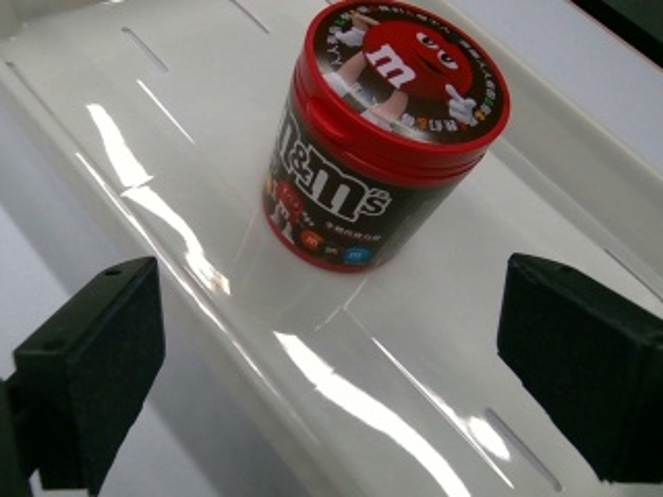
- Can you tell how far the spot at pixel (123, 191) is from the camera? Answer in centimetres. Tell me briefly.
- From the lens, the spot at pixel (123, 191) is about 17.1 cm away.
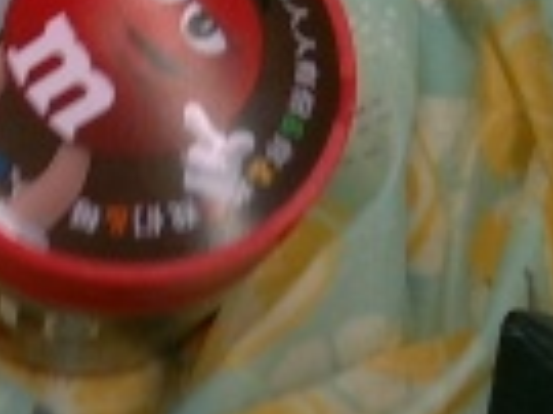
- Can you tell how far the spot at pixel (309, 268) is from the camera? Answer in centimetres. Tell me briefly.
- From the lens, the spot at pixel (309, 268) is about 15.6 cm away.
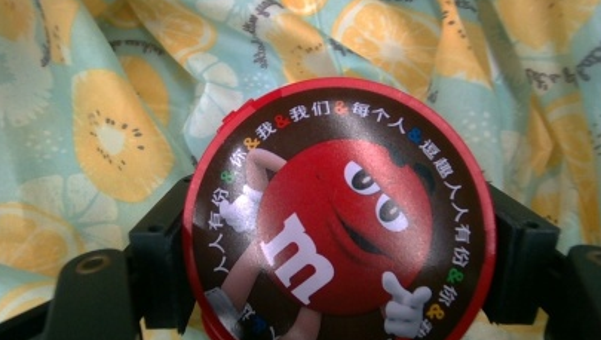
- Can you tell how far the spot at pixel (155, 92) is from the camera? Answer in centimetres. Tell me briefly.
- From the lens, the spot at pixel (155, 92) is about 14.2 cm away.
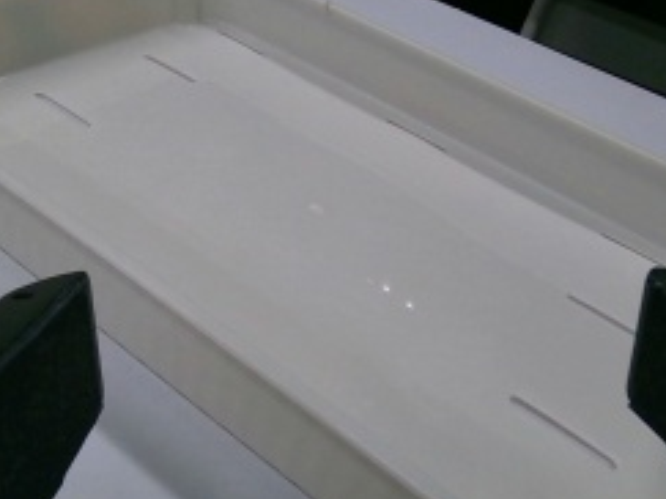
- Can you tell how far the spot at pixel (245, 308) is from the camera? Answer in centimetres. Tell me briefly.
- From the lens, the spot at pixel (245, 308) is about 19.9 cm away.
